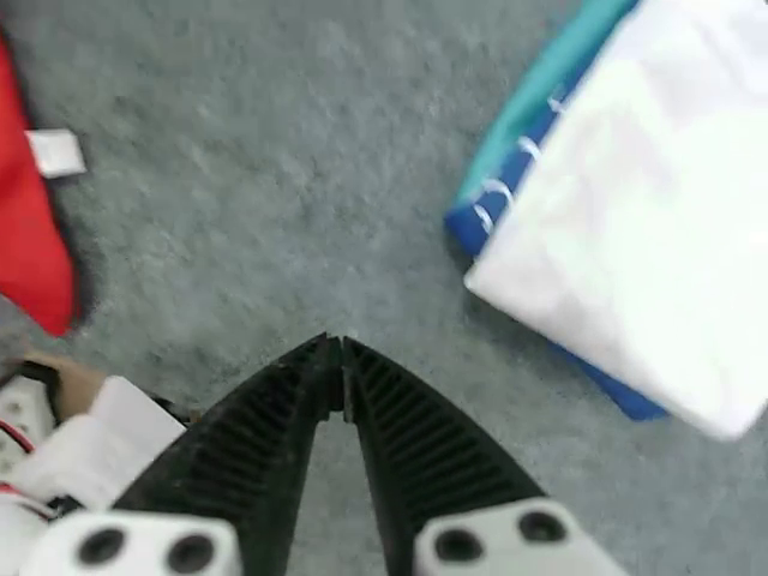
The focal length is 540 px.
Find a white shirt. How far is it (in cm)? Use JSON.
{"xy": [636, 204], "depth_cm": 24.2}
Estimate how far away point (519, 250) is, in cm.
23.8
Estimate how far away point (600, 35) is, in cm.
25.1
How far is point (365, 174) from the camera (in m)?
0.250
